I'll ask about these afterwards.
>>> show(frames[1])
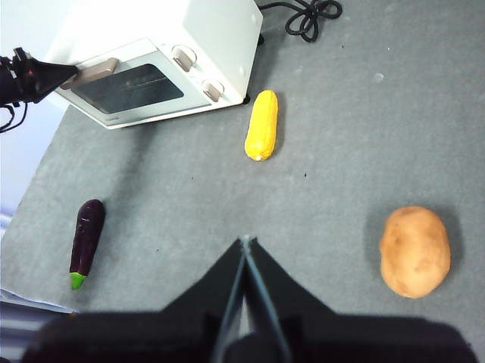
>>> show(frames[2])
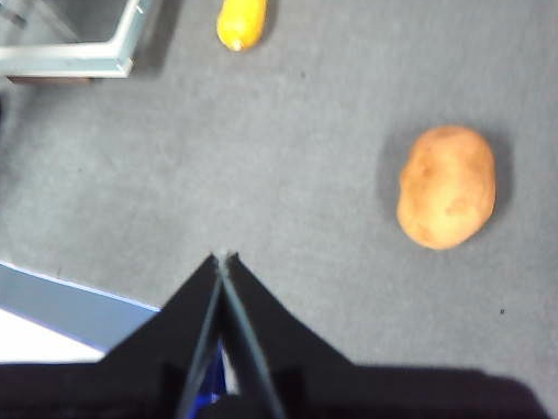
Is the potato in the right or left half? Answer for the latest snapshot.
right
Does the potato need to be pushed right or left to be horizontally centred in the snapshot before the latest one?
left
